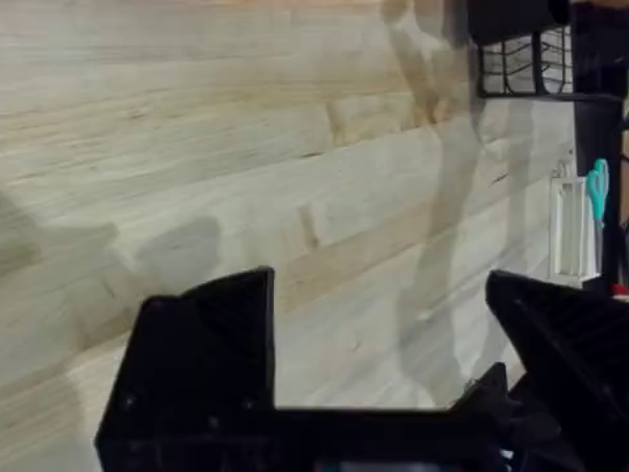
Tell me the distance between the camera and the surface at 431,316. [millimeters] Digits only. 629
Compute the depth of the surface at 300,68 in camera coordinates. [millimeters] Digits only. 447
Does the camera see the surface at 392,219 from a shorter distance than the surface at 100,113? no
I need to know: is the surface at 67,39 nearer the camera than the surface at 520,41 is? yes
